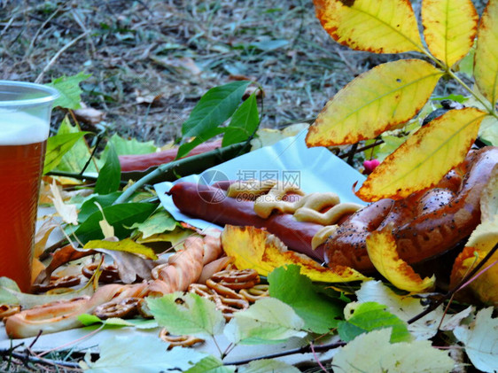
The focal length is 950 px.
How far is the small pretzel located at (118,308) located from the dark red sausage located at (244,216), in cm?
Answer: Roughly 22.5 centimetres.
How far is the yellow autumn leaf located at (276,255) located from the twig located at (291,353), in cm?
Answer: Roughly 11.1 centimetres.
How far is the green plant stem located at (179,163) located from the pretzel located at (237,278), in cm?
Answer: Roughly 31.5 centimetres.
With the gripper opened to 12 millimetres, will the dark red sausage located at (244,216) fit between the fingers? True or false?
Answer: False.
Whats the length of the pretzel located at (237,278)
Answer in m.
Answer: Roughly 0.040 metres.
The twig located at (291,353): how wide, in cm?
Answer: Roughly 0.3 centimetres.
